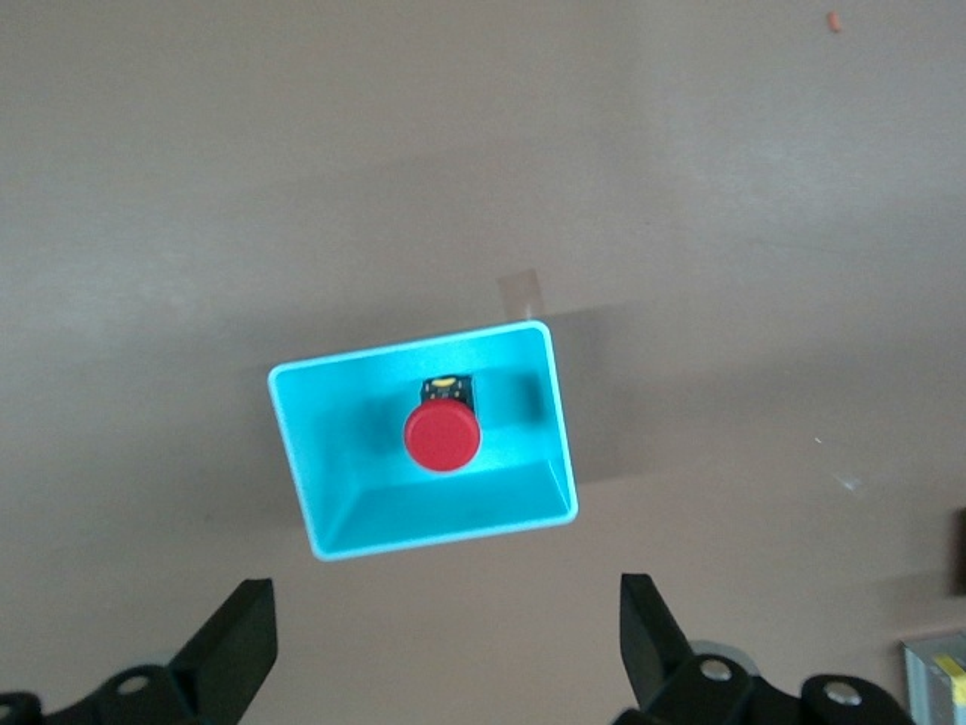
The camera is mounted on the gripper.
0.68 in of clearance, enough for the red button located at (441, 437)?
No.
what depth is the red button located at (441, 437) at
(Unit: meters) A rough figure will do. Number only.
0.29
